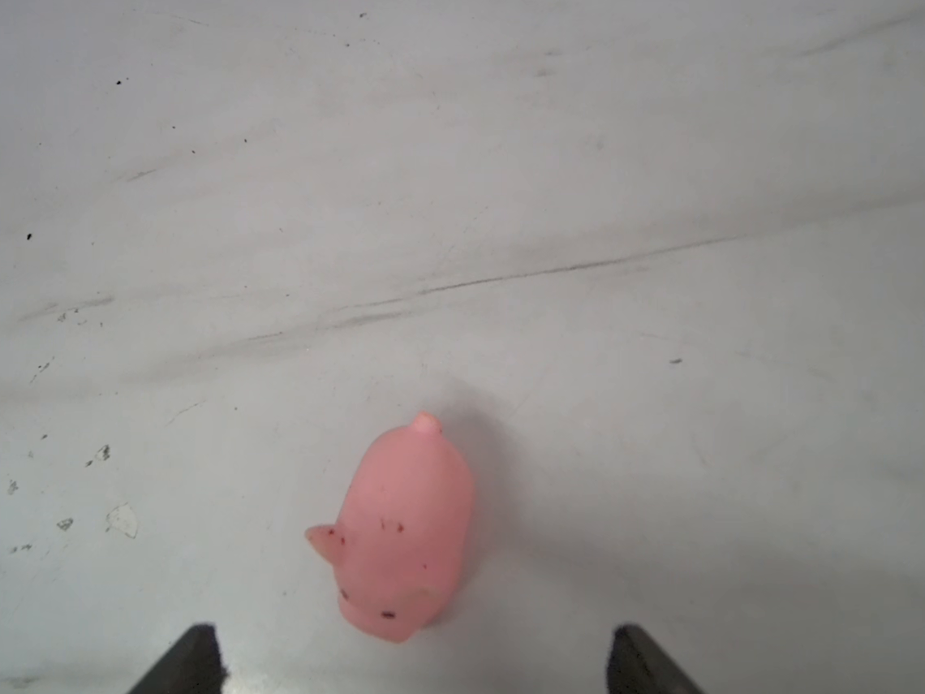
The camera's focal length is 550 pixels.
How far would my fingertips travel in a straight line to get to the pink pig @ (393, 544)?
0.027 m.

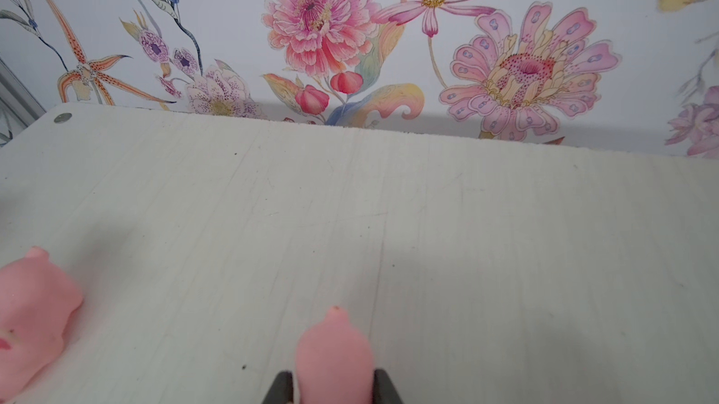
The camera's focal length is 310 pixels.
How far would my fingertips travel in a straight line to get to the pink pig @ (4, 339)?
0.109 m.

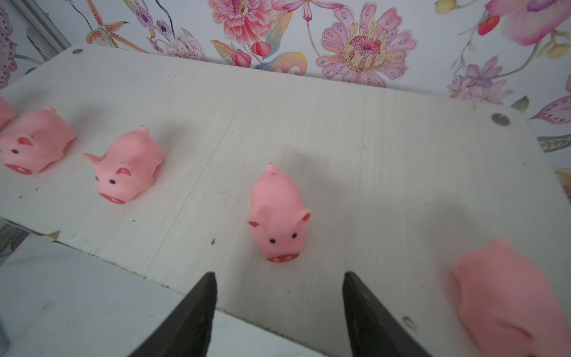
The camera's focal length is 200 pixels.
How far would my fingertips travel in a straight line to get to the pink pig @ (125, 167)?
0.110 m.

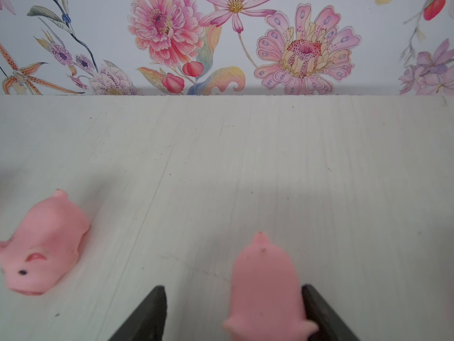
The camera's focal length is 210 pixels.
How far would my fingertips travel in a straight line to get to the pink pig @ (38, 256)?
0.095 m.

